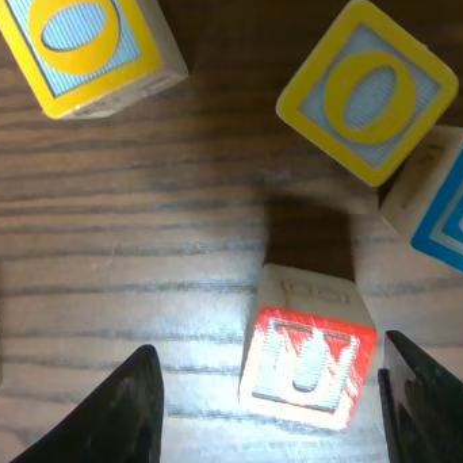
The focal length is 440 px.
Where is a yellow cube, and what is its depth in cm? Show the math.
Pixel: (367, 96)
Edges: (324, 150), (412, 36)
Apparent size = √((412 - 324)² + (150 - 36)²) = 144 px
Actual size ≈ 2.9 cm
Distance = focal length · actual size / apparent size = 440 · 2.9 / 144 = 8.9 cm
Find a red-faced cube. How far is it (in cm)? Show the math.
Pixel: (310, 352)
Edges: (249, 335), (369, 361)
Apparent size = √((369 - 249)² + (361 - 335)²) = 123 px
Actual size ≈ 3.1 cm
Distance = focal length · actual size / apparent size = 440 · 3.1 / 123 = 11.1 cm
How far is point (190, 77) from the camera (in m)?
0.124
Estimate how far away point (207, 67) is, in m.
0.123
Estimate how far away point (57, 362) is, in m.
0.146
